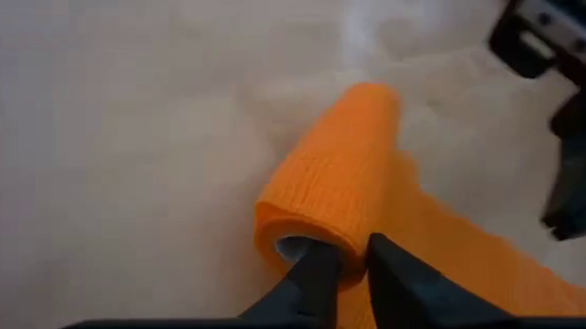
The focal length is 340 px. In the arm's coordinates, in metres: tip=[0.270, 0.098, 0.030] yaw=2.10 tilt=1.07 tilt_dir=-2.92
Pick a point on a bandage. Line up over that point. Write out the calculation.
Bandage: at (330, 198)
Going straight down, the gripper lands at: (302, 286)
Offset right in the picture ≈ -0.013 m (measured parallel to the ground, though from here the point appears right of the landing spot)
Offset up in the picture ≈ 0.010 m
Picture right, in the arm's axes = (cos(yaw), sin(yaw)) = (cos(2.10), sin(2.10)) = (-0.505, 0.863)
Picture up, in the arm's axes = (-sin(yaw), cos(yaw)) = (-0.863, -0.505)
Move = offset right · picture right + offset up · picture up = -0.013 · (-0.505, 0.863) + 0.010 · (-0.863, -0.505) = (-0.002, -0.016) m
Target = tip + move = (0.270, 0.098) + (-0.002, -0.016) = (0.268, 0.082) m
Distance to move = √((-0.002)² + (-0.016)²) = 0.016 m
Lined up before the move (within 0.02 m)? 0.016 < 0.02, so yes
